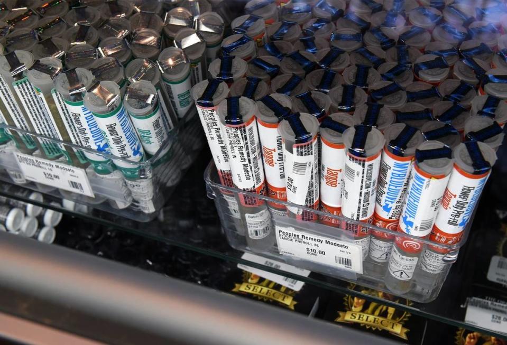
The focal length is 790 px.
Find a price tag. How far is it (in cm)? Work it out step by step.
Location: (319, 249)
Edge pixels: (277, 236), (361, 261)
Apparent span = √((361 − 277)² + (261 − 236)²) = 88 px
Physical span ≈ 4.9 cm
Depth = focal length × physical span / apparent span = 790 × 4.9 / 88 = 44.0 cm
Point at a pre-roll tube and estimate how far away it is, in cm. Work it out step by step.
Location: (247, 168)
Edge pixels: (234, 97), (261, 251)
Apparent span = √((261 − 234)² + (251 − 97)²) = 156 px
Physical span ≈ 8.3 cm
Depth = focal length × physical span / apparent span = 790 × 8.3 / 156 = 42.0 cm
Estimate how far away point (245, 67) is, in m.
0.434
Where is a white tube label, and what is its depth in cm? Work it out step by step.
Location: (273, 159)
Edge pixels: (266, 123), (279, 199)
Apparent span = √((279 − 266)² + (199 − 123)²) = 77 px
Physical span ≈ 4.1 cm
Depth = focal length × physical span / apparent span = 790 × 4.1 / 77 = 42.1 cm
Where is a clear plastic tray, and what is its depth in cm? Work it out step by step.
Location: (322, 233)
Edge pixels: (208, 195), (443, 280)
Apparent span = √((443 − 208)² + (280 − 195)²) = 250 px
Physical span ≈ 14.3 cm
Depth = focal length × physical span / apparent span = 790 × 14.3 / 250 = 45.2 cm
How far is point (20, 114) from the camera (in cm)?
47.9
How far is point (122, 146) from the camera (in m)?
0.451
